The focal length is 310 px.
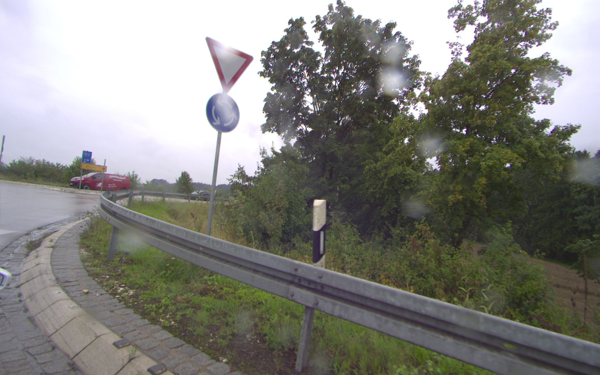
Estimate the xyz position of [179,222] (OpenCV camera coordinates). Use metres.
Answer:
(-4.90, 1.04, 12.38)

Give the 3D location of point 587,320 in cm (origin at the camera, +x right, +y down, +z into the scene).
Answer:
(2940, 1233, 3171)

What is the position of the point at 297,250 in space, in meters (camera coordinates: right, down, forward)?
(-0.10, 1.54, 9.09)

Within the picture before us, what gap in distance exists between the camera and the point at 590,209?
243ft

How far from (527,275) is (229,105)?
601cm

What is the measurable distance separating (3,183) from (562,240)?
10812 centimetres

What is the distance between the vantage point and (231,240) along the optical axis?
27.9ft

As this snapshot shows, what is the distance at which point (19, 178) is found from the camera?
1117 inches

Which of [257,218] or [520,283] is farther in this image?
[257,218]

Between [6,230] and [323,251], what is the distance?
6900 millimetres

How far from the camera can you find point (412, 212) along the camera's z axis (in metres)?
13.4

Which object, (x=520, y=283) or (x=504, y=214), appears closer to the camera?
(x=520, y=283)

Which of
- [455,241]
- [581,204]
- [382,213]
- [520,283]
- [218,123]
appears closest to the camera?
[218,123]

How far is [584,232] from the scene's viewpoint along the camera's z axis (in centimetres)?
7813

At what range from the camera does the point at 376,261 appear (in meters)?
7.18

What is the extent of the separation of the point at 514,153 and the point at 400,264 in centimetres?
342

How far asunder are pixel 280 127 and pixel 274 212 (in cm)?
862

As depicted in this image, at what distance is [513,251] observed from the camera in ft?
22.0

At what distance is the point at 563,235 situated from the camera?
80.0 metres

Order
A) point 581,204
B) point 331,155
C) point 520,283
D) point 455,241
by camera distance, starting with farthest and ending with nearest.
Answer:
point 581,204, point 331,155, point 455,241, point 520,283

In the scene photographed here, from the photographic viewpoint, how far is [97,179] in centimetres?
2877

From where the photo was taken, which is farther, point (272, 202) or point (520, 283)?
point (272, 202)

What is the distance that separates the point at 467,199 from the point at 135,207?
11.8m
